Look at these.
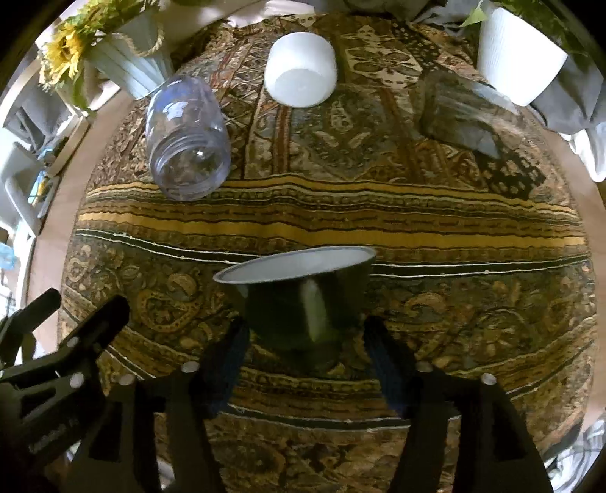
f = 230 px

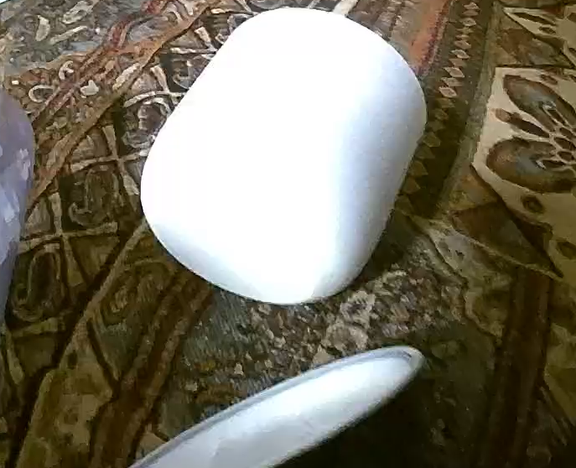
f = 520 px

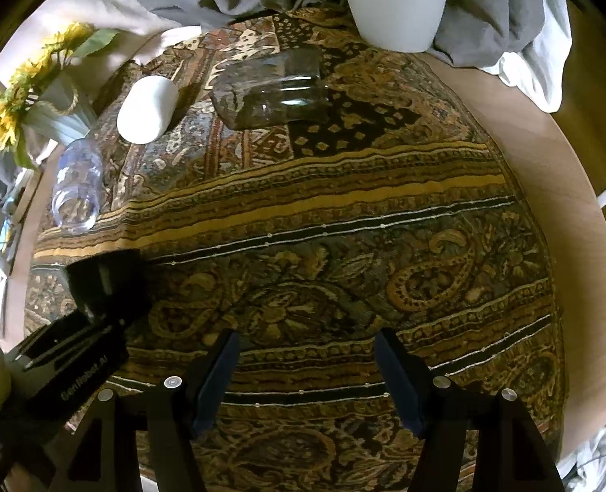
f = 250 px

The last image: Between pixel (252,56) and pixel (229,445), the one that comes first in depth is pixel (229,445).
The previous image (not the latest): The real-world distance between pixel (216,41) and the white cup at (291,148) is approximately 15.3 cm.
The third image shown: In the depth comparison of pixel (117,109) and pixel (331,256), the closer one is pixel (331,256).
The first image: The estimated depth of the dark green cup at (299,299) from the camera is 8.2 cm.
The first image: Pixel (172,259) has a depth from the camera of 16.1 cm.
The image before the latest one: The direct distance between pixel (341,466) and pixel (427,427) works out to 6.9 cm.
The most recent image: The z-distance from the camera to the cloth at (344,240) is 15.6 cm.
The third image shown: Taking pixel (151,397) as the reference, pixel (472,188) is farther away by 9.6 cm.
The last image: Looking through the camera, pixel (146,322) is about 15.8 cm away.
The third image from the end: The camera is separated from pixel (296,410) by 12.2 cm.
